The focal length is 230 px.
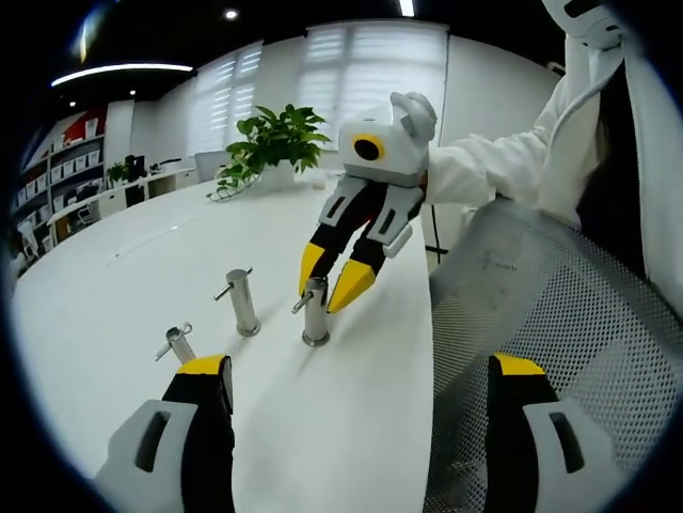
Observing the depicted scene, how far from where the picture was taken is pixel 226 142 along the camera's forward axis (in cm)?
249.3

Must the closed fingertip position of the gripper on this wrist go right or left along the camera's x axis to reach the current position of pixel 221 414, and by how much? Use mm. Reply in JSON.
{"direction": "left", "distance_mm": 54}

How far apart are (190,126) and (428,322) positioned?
4324mm

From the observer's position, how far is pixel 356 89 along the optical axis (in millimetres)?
1897

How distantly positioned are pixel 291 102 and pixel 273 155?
2.091 metres

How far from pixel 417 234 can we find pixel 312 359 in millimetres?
418

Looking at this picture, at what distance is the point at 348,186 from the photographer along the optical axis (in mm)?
215

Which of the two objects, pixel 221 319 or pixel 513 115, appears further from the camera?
pixel 513 115

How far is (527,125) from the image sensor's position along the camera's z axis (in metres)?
1.558

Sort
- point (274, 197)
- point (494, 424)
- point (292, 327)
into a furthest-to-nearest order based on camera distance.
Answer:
point (274, 197), point (292, 327), point (494, 424)

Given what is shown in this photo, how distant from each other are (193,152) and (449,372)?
13.687ft

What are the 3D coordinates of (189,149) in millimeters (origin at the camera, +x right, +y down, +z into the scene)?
(-2793, -1879, 2674)

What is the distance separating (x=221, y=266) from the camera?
0.302 m

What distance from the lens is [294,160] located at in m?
0.737

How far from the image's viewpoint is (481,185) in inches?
9.16

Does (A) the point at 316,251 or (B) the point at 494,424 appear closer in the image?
(B) the point at 494,424

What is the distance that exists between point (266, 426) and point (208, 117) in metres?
3.929

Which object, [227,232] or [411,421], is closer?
[411,421]

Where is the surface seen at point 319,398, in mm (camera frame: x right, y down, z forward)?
(-28, 107, 152)

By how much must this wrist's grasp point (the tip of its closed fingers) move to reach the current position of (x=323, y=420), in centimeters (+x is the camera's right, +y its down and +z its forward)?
(-2.7, 5.9, 2.0)

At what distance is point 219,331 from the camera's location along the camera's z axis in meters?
0.193

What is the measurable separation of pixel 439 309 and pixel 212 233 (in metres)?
0.453

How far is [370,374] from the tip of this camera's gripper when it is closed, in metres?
0.076

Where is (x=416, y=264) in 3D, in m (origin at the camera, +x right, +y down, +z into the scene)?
(0.105, 0.006, 0.382)

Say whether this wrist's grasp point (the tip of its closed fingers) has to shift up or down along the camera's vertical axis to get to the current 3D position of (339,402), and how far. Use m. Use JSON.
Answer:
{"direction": "down", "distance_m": 0.052}

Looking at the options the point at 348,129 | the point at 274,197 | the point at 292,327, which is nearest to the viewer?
the point at 348,129

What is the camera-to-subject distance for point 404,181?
0.615 feet
